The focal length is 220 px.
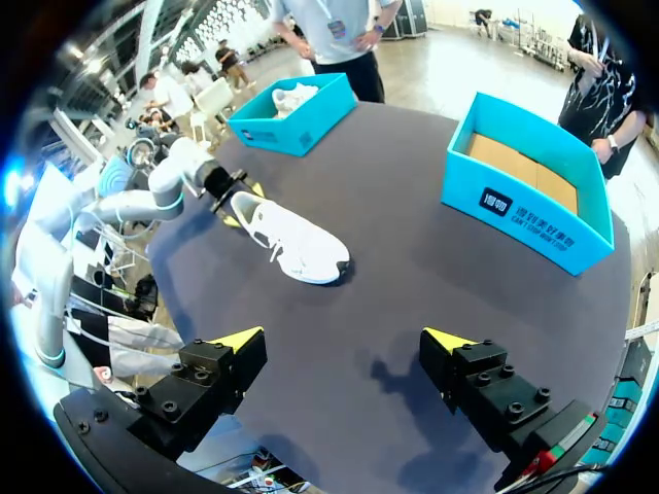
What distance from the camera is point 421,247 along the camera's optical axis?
39.0 centimetres

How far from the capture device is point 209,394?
0.050 m

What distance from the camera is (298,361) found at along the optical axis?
0.363 m

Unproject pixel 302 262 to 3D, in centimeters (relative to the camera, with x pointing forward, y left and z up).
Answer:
(37.1, 7.3, -1.7)

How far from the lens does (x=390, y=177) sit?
18.62 inches

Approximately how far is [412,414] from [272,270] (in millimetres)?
401

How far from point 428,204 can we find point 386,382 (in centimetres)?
35.2

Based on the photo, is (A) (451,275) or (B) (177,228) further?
(B) (177,228)

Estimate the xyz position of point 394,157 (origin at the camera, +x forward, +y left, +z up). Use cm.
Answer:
(49.5, -12.7, 23.7)

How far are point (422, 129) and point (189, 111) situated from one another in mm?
2811

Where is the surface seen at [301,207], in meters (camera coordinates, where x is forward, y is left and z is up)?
(0.507, 0.103, 0.110)

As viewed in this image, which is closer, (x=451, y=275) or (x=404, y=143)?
(x=451, y=275)

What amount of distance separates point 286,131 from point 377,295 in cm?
47.1

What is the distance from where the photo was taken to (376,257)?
40.6 centimetres

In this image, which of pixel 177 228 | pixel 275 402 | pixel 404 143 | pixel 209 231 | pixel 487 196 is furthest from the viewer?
pixel 177 228

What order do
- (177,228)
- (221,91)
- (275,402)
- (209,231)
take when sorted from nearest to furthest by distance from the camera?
1. (275,402)
2. (209,231)
3. (177,228)
4. (221,91)

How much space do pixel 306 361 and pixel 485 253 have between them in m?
0.391

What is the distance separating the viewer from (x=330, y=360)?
13.80 inches

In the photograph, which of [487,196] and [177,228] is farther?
[177,228]

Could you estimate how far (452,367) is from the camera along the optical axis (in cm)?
7.6

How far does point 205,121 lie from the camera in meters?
1.742

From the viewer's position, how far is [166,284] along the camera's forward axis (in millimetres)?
565

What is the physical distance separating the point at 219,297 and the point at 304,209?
1.007 feet
